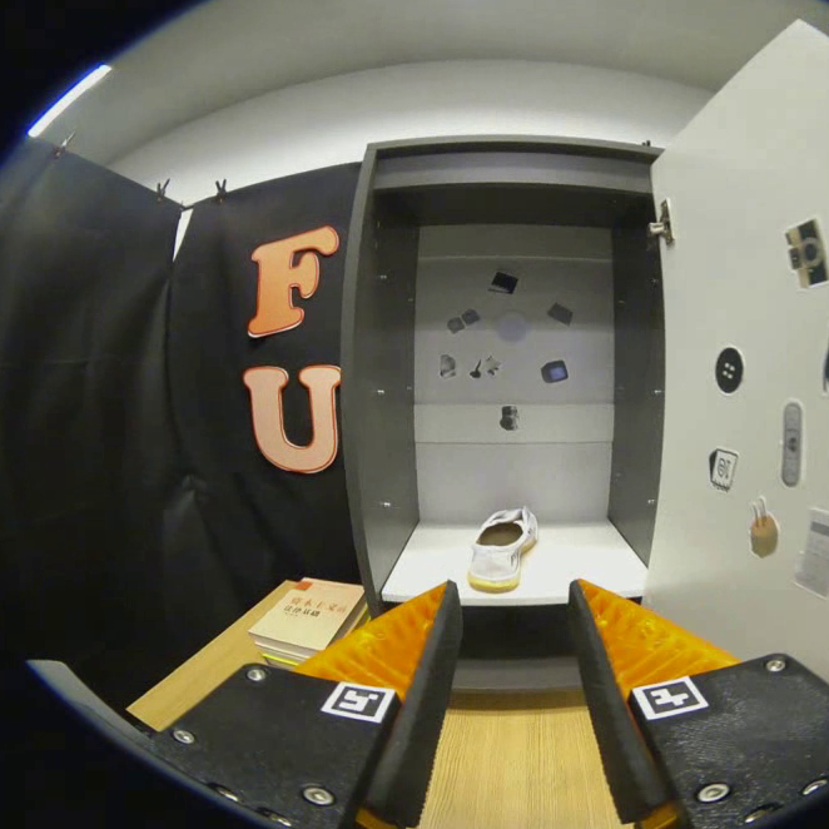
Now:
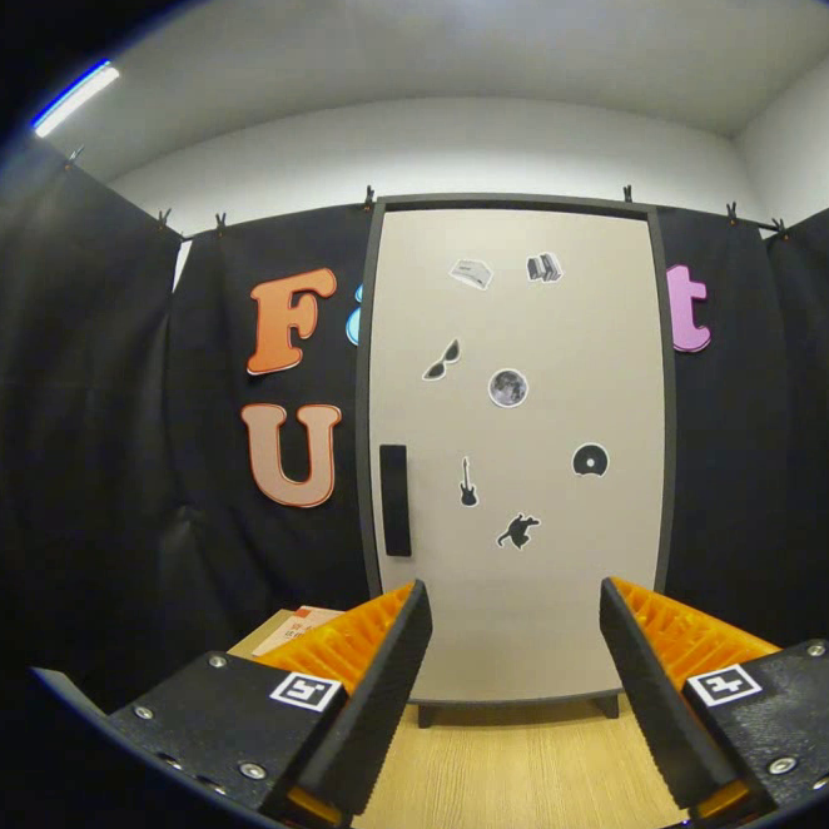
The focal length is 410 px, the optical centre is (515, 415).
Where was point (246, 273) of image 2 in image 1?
[246, 236]
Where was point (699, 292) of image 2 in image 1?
hidden
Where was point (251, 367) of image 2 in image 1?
[252, 330]
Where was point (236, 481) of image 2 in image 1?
[239, 447]
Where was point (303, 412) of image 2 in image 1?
[305, 374]
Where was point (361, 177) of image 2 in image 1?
[361, 137]
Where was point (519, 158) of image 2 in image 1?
[534, 107]
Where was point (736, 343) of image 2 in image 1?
hidden
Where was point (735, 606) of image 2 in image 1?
hidden
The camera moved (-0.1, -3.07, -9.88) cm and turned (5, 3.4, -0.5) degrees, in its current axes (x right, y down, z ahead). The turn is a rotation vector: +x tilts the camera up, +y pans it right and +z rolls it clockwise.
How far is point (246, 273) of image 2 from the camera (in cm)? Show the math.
Same point in image 1: (246, 236)
Lens distortion: too large to triangulate
Depth ≈ 96.4 cm
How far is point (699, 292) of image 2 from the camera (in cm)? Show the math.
Same point in image 1: hidden, so can't triangulate
Depth ≈ 112.1 cm
